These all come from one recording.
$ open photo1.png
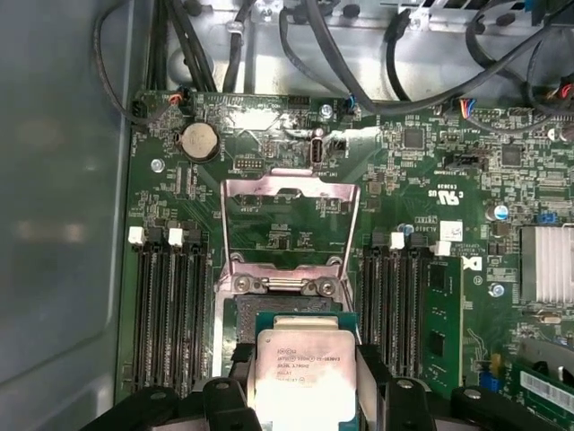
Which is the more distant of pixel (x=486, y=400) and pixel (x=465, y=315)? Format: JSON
{"answer": "pixel (x=465, y=315)"}
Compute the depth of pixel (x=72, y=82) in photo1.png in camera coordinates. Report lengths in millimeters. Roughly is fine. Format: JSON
{"answer_mm": 147}
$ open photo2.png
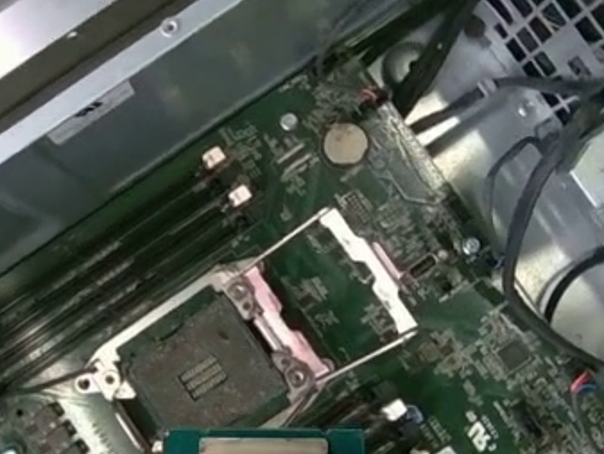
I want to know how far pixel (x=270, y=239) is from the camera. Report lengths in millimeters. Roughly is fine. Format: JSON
{"answer_mm": 329}
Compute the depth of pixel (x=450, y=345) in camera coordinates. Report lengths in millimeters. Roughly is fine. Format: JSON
{"answer_mm": 332}
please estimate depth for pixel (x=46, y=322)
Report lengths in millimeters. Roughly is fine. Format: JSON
{"answer_mm": 314}
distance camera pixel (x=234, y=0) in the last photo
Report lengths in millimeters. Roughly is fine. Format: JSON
{"answer_mm": 185}
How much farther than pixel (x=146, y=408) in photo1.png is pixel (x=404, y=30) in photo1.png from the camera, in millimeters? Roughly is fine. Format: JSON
{"answer_mm": 118}
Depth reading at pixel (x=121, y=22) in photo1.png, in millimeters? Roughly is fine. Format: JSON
{"answer_mm": 187}
